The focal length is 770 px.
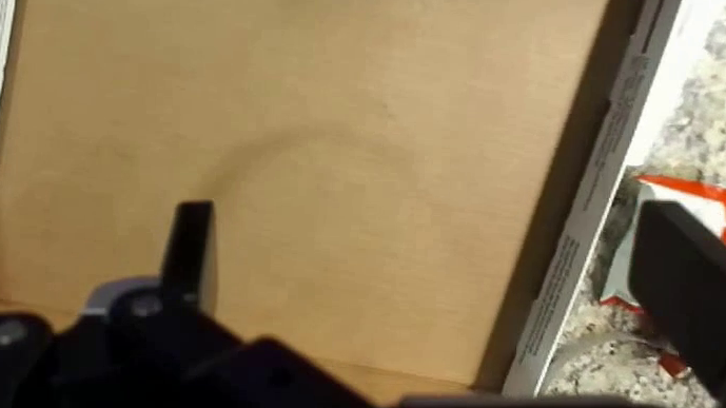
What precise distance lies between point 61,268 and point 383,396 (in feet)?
0.77

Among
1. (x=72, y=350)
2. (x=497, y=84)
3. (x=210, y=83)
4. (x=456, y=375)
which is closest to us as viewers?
(x=72, y=350)

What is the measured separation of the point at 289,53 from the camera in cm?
48.6

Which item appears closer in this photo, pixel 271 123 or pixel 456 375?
pixel 271 123

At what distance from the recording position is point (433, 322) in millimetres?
566

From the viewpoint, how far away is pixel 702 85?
548 millimetres

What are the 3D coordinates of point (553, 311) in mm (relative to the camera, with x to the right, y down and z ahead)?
(128, 72, 547)

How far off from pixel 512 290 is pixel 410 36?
0.650 ft

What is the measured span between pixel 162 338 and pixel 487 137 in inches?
17.27

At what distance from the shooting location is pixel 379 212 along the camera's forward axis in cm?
53.2

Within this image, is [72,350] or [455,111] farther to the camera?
[455,111]

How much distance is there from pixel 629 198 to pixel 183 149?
0.31 meters

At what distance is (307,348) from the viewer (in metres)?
0.56

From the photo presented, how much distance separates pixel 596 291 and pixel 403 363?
0.15m

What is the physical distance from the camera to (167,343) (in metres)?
0.11

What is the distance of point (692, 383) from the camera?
626 millimetres

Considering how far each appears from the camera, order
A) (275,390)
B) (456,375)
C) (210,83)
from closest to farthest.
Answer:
(275,390) → (210,83) → (456,375)

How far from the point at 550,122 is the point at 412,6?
0.408 ft

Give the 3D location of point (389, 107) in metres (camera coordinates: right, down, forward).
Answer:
(0.017, -0.064, 0.509)

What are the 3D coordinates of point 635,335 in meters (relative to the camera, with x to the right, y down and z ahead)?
(0.200, 0.097, 0.603)

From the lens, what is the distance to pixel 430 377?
0.57 m

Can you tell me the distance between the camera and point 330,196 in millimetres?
523
